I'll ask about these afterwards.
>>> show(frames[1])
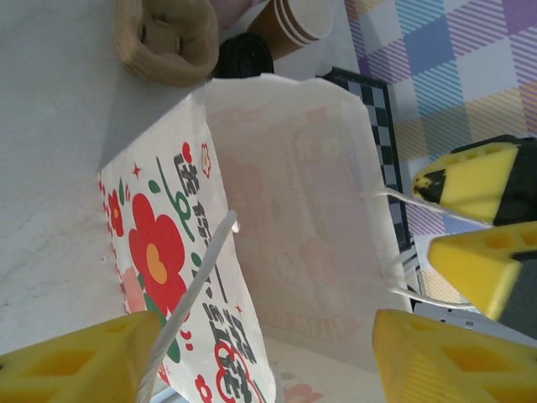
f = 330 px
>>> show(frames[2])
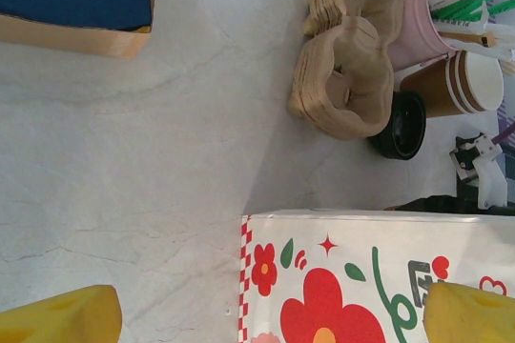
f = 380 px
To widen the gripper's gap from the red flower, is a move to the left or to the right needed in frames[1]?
right
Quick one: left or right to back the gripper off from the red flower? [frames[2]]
left
